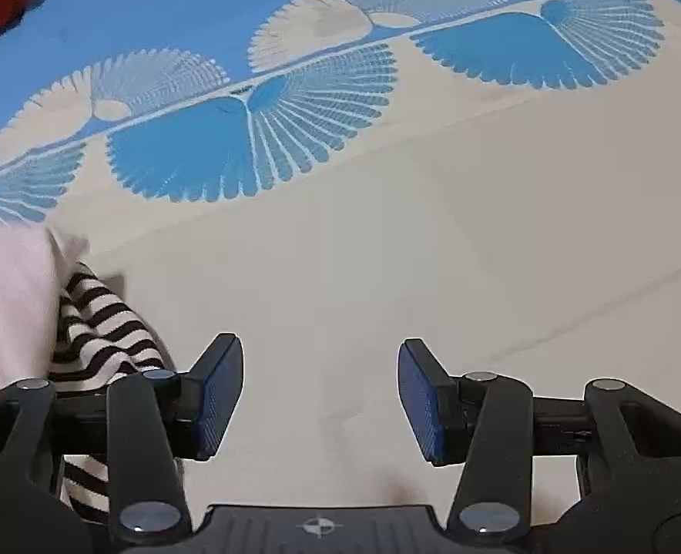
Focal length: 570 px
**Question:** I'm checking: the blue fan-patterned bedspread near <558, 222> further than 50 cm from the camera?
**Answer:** no

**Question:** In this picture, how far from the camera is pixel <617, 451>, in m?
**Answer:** 0.072 m

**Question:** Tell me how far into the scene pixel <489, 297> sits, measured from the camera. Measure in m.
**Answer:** 0.309 m

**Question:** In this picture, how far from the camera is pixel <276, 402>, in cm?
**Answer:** 29.1 cm

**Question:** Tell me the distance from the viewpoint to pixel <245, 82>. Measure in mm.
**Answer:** 498 mm

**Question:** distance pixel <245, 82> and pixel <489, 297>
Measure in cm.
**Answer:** 31.3 cm

